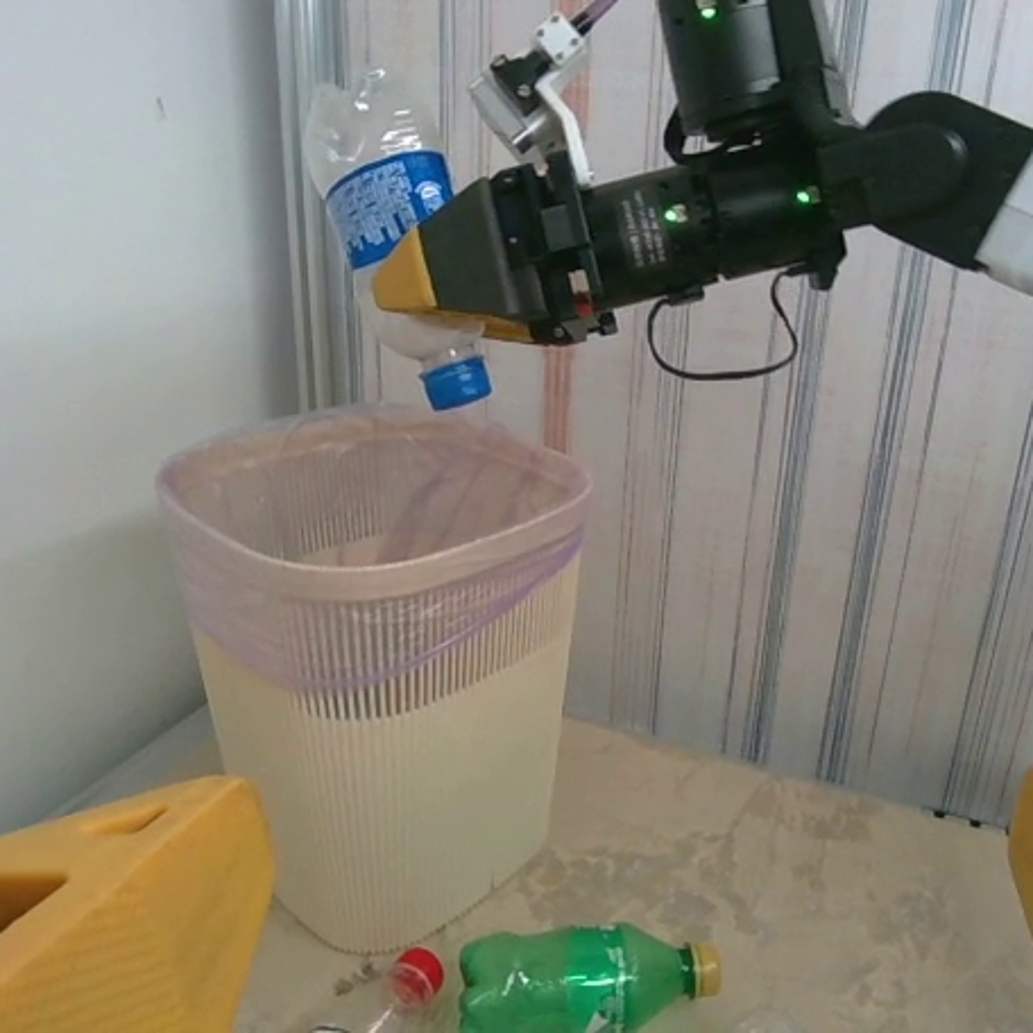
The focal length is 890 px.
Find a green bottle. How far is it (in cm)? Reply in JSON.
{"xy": [572, 977], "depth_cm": 52.2}
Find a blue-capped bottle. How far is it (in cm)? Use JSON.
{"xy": [374, 161], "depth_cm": 40.0}
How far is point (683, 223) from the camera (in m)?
0.383
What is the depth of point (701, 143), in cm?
41.5
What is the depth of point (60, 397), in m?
0.700
